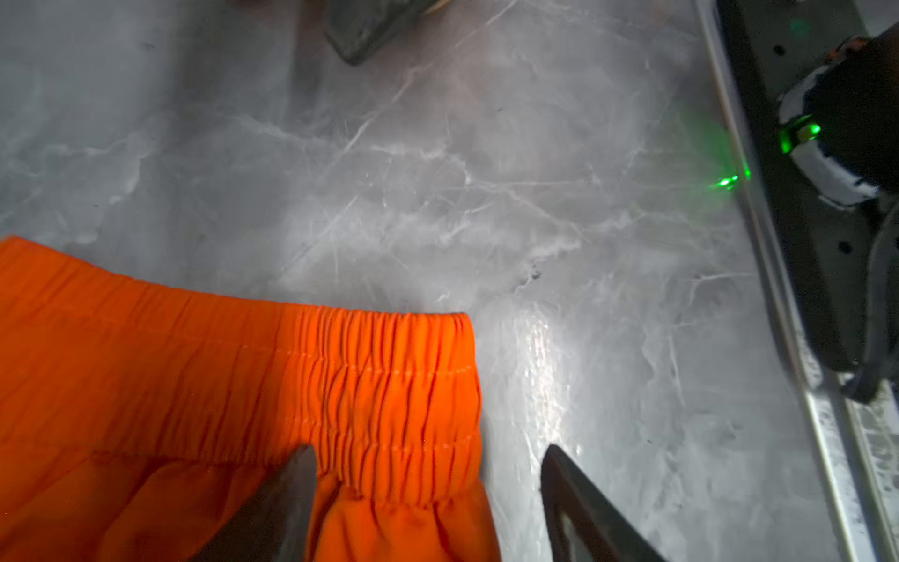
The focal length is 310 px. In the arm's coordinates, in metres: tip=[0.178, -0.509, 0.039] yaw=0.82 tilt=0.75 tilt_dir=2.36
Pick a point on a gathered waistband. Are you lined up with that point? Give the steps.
Gathered waistband: at (389, 380)
Where the gripper would land if lowered vertically: (427, 460)
Offset right in the image ≈ -0.013 m
Offset up in the image ≈ 0.024 m
Image right, in the arm's axes = (cos(yaw), sin(yaw)) = (cos(0.82), sin(0.82)) = (0.682, 0.731)
Image up, in the arm's axes = (-sin(yaw), cos(yaw)) = (-0.731, 0.682)
Move = offset right × image right + offset up × image up = -0.013 × (0.682, 0.731) + 0.024 × (-0.731, 0.682) = (-0.026, 0.007) m
Target = tip + move = (0.178, -0.509) + (-0.026, 0.007) = (0.152, -0.502) m
Distance to move = √((-0.026)² + 0.007²) = 0.027 m
Lined up (within 0.02 m)? 0.027 ≥ 0.02, so no
